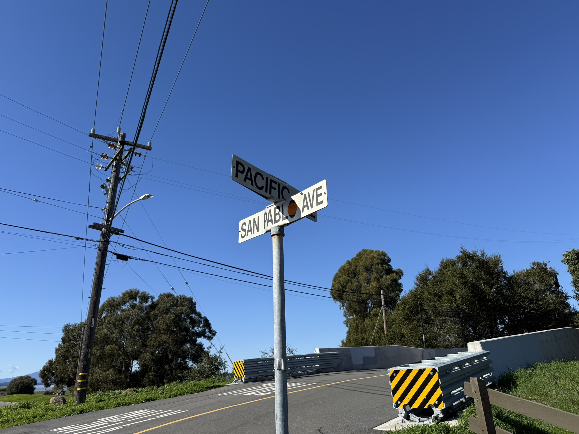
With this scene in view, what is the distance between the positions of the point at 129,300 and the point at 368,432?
1362 inches

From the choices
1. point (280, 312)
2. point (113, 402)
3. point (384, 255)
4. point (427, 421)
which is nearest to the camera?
point (280, 312)

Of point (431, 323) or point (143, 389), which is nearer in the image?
point (143, 389)

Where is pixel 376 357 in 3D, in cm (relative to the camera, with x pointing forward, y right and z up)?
(2408, 569, -922)

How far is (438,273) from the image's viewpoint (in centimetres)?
3734

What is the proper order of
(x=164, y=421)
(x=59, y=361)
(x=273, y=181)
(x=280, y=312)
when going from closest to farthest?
(x=280, y=312) → (x=273, y=181) → (x=164, y=421) → (x=59, y=361)

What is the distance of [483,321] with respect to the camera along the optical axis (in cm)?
3334

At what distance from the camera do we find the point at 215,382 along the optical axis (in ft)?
58.1

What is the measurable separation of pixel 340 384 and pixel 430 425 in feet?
24.9

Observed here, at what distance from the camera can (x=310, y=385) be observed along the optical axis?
14.0 meters

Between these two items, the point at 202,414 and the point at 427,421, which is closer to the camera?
the point at 427,421

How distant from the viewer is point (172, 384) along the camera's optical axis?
1852 centimetres

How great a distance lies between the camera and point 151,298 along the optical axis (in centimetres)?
3753

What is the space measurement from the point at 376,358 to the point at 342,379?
9208mm

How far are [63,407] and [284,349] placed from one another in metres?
13.9

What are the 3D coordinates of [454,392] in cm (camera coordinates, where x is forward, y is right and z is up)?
(818, 368, -392)

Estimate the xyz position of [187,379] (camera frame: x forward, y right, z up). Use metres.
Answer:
(22.47, -6.25, -9.96)

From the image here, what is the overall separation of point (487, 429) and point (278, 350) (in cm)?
356

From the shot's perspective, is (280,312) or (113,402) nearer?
(280,312)

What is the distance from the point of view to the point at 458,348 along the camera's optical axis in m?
32.1

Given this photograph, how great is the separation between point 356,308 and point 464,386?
41.1 meters

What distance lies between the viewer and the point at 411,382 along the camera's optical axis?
766 centimetres

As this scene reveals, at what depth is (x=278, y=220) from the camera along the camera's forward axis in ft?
11.4
